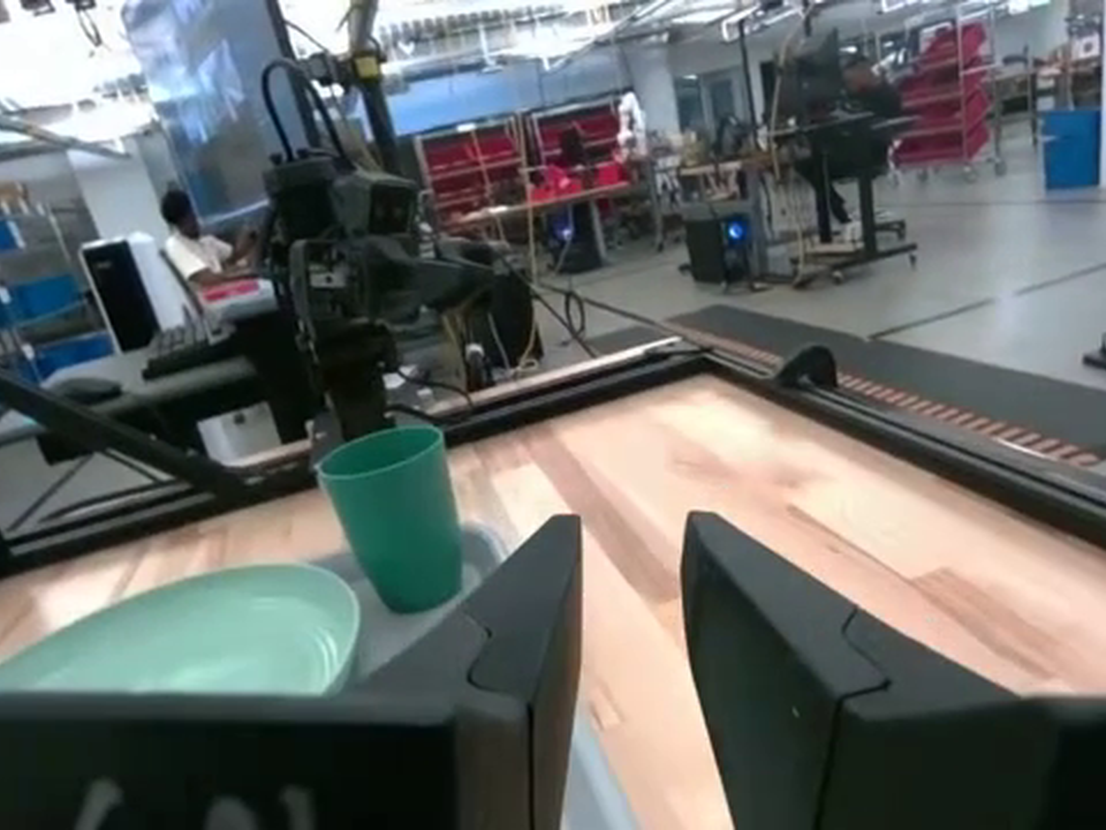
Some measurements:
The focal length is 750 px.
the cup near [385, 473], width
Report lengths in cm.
6.8 centimetres.
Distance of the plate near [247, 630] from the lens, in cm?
49.2 centimetres.
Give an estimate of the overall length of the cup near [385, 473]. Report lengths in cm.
12.3 centimetres.
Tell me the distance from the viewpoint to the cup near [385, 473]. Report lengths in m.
0.441 metres.
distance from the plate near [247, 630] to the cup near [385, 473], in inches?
6.2 inches.
